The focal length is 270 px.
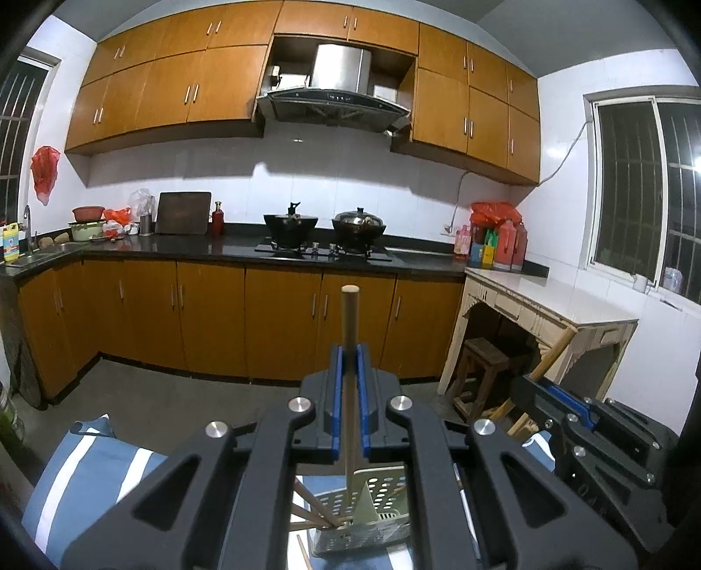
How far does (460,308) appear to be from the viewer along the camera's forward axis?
144.0 centimetres

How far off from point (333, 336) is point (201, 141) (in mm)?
1574

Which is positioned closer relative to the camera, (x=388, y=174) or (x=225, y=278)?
(x=225, y=278)

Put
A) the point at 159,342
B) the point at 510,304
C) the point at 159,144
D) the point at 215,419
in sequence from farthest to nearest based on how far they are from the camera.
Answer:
the point at 159,144, the point at 159,342, the point at 215,419, the point at 510,304

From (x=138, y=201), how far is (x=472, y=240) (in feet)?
8.133

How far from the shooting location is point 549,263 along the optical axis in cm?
151.9

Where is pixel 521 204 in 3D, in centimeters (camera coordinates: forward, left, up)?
(178.1, -138.8, 65.7)

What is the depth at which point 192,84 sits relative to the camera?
102.5 cm

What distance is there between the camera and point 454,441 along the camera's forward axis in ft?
0.222

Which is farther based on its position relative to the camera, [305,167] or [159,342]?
[305,167]

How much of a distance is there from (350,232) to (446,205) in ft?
2.871

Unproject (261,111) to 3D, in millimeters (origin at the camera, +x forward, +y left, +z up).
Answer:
(1300, 529, 1045)

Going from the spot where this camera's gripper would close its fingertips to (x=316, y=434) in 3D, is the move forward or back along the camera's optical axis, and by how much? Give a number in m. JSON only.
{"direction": "back", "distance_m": 0.060}

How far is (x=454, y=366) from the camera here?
146.0 cm

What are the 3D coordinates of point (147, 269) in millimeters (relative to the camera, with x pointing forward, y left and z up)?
(1108, 1049, 86)

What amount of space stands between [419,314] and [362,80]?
141.8 centimetres

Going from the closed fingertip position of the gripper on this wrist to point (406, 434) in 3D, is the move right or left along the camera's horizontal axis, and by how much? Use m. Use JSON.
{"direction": "right", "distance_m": 0.017}

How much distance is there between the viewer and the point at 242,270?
3.975 ft

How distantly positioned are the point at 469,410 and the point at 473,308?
0.572m

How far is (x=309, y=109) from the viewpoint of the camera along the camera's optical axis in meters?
1.295

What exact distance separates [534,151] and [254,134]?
6.536 ft

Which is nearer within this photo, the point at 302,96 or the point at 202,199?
the point at 302,96

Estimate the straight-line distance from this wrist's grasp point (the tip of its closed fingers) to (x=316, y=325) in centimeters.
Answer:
125.4

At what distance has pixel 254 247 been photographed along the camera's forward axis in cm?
138.0

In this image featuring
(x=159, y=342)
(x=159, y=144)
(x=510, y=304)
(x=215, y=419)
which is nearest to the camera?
(x=510, y=304)

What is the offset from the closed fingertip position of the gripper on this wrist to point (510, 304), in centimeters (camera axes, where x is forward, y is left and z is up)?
(86.9, -68.4, -4.6)

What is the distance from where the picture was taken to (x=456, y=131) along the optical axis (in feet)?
4.467
